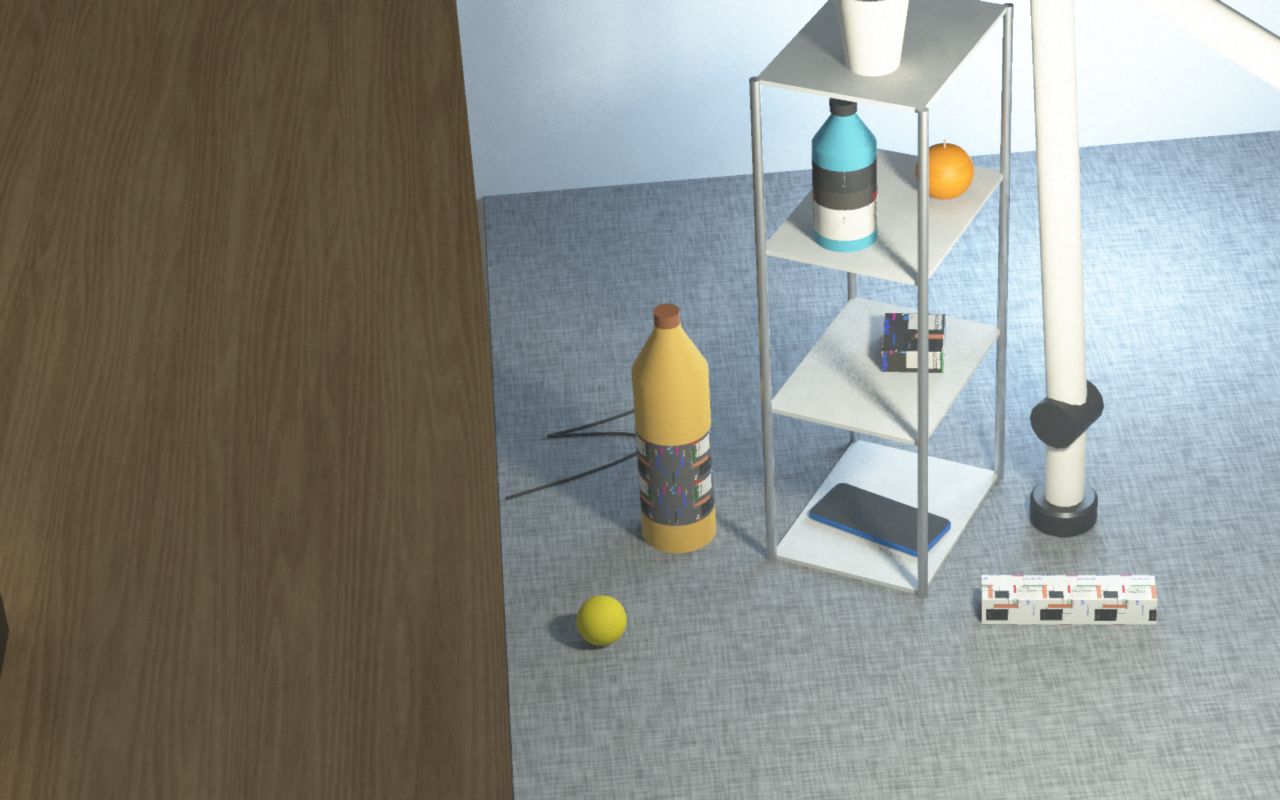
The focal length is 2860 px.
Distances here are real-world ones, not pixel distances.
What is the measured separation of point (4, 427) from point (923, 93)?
260.3 centimetres

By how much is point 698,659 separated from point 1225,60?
4.508 ft

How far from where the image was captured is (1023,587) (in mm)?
3217

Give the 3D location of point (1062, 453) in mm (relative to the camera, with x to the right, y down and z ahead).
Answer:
(488, 62, 3300)

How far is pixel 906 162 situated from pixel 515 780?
2.719 feet

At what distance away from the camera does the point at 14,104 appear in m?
6.113

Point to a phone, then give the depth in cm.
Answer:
(876, 518), 337.8 cm

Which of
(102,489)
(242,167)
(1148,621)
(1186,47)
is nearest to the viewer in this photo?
(1148,621)

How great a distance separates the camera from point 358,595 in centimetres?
463.5

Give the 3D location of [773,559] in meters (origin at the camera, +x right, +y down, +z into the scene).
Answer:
(0.156, 0.187, 3.342)

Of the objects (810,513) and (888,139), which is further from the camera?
(888,139)

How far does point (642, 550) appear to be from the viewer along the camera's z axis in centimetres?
337.4

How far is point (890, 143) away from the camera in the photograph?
4082 mm

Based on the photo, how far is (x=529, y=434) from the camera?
358.5 cm

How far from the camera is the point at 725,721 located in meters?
3.112

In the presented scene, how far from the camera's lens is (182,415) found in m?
5.094

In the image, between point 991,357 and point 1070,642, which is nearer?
point 1070,642

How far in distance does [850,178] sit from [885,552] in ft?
1.675
